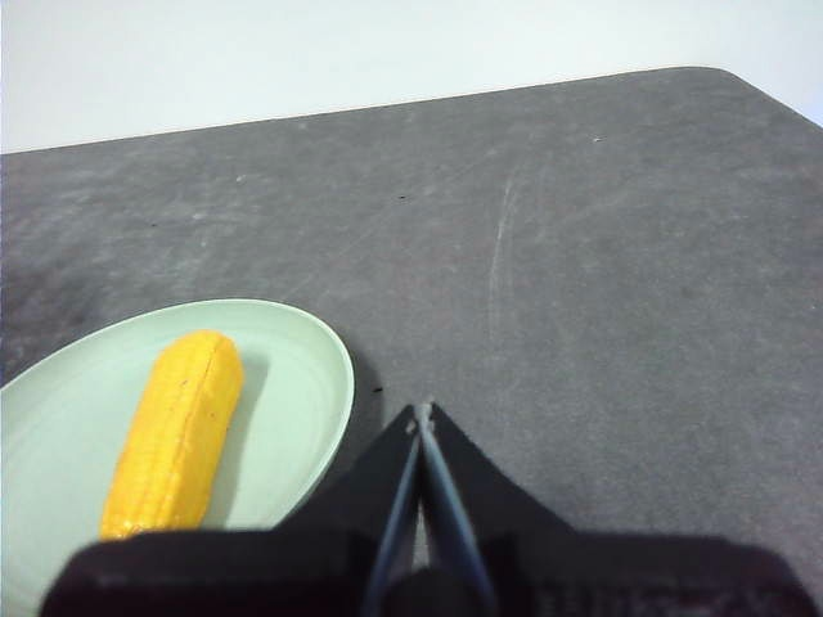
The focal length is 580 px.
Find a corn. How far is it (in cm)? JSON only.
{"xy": [167, 465], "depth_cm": 23.3}
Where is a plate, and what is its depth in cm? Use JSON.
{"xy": [70, 408], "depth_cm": 31.8}
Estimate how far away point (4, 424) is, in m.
0.299
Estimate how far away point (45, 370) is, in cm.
32.3
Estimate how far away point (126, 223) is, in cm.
53.4
